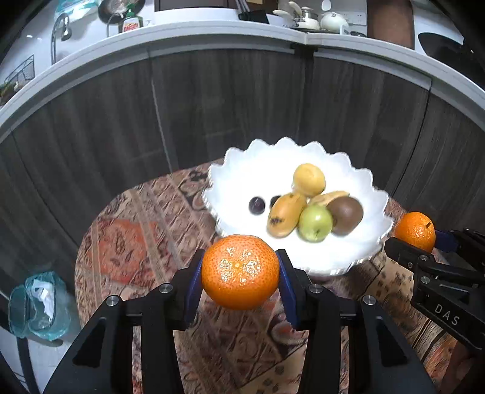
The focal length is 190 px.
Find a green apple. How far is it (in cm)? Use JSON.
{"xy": [315, 222], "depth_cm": 22.9}
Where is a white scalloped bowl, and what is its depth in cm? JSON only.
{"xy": [242, 179], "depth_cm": 32.3}
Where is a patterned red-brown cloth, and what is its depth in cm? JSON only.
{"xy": [127, 242], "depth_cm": 25.5}
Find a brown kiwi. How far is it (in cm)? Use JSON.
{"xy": [346, 215], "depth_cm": 23.2}
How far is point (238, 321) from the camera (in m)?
0.18
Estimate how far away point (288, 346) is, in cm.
15.6
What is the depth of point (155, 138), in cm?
39.9
